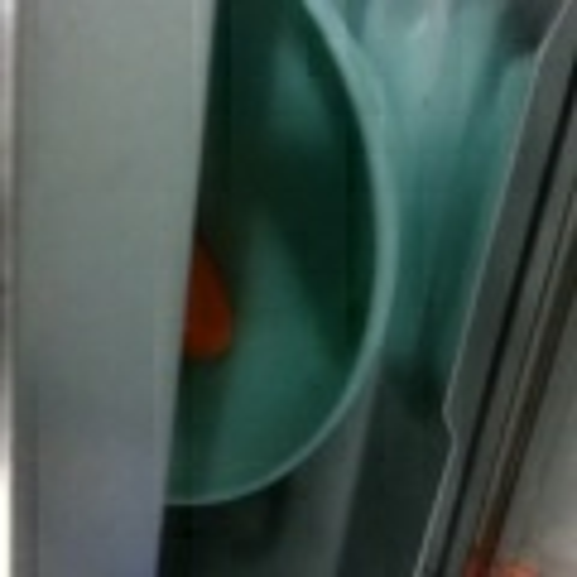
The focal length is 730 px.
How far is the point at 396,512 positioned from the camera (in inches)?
7.54

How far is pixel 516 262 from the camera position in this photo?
220 millimetres

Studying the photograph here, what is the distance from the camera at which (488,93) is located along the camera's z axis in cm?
15.5

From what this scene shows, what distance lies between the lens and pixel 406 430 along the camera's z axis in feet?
0.601

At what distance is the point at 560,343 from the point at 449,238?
77mm

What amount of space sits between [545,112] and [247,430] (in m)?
0.118

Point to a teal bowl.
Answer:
[348, 242]

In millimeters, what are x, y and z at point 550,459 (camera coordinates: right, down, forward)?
(78, 48, 239)

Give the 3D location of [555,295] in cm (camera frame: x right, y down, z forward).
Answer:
(7.2, -0.5, 21.7)

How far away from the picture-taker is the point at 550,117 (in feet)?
0.660

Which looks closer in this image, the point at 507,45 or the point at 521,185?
the point at 507,45

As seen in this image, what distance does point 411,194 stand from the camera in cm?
16.7

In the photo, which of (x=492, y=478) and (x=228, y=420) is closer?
(x=228, y=420)

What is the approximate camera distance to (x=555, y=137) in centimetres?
20.4

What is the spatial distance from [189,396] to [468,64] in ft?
0.339

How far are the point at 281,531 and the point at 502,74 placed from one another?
0.449 feet

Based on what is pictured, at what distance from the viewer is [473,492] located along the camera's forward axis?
0.244m
